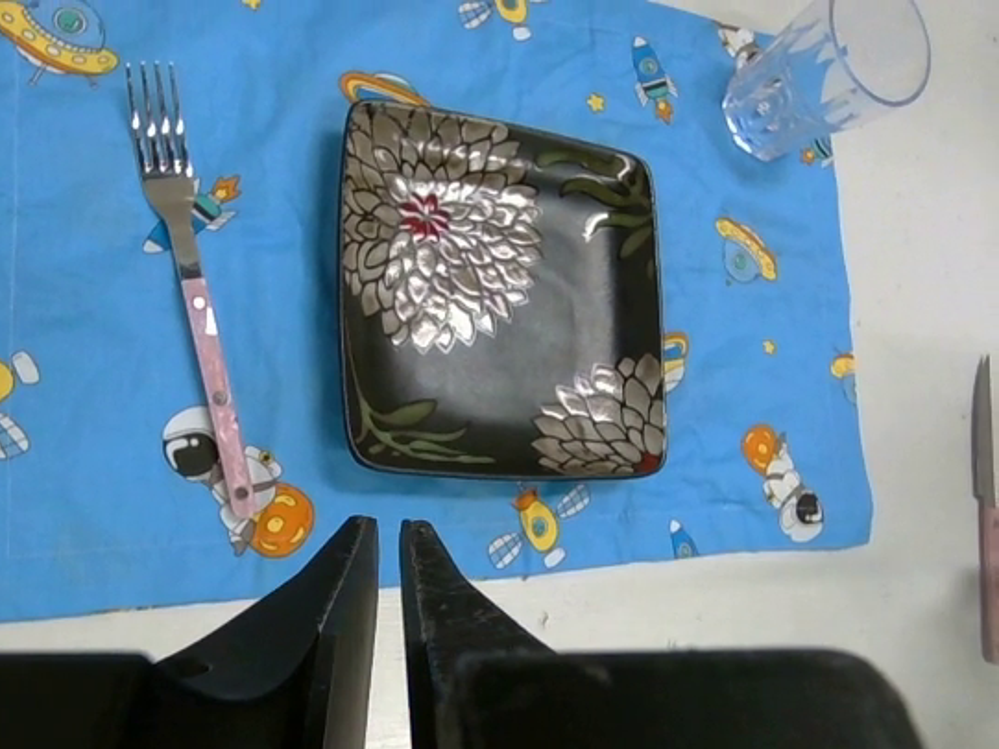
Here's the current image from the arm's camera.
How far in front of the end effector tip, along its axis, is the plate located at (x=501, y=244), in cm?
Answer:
26.1 cm
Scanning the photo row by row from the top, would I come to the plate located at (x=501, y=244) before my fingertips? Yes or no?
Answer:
yes
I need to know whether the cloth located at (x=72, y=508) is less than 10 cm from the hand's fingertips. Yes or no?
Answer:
no
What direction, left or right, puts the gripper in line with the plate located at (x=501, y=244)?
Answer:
right
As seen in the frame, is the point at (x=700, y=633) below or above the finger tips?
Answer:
below
